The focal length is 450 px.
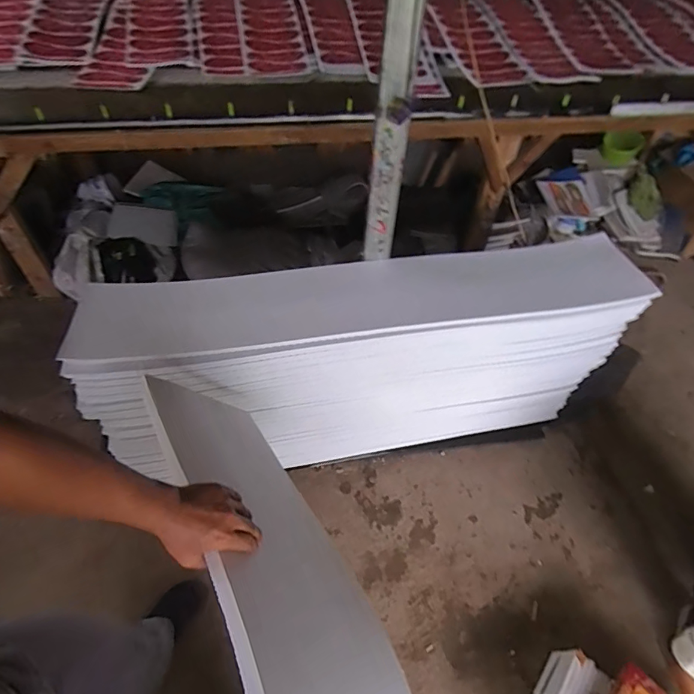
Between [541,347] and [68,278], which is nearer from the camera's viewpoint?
[541,347]

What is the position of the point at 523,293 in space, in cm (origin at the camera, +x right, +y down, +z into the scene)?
(46.3, -14.1, 117.8)

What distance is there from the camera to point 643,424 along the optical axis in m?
1.726

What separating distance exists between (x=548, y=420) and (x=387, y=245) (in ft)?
2.918

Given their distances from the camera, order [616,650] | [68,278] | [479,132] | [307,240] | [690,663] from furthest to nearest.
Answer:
[307,240], [68,278], [479,132], [616,650], [690,663]

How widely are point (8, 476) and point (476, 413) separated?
1.321 meters

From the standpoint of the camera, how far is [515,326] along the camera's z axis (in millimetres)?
1174

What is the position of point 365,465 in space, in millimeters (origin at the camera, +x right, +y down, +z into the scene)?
(64, 413, 1567)

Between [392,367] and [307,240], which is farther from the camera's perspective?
[307,240]

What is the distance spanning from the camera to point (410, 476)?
1.547 m

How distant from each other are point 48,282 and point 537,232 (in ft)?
7.222

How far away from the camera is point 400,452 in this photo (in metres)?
1.585

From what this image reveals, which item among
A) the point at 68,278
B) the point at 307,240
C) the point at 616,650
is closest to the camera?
the point at 616,650

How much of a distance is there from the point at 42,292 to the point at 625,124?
2365 mm

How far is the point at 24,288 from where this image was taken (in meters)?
1.819

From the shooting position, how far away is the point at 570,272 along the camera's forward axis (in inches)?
46.41

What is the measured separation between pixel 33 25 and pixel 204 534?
2.064 meters

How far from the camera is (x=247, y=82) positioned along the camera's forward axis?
5.741 ft

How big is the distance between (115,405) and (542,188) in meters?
2.098

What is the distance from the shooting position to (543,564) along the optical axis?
138.0cm

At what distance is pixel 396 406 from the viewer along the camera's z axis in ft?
4.517

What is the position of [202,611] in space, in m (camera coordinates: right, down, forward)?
(-0.396, 0.725, 1.231)

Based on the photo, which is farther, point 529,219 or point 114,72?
point 529,219
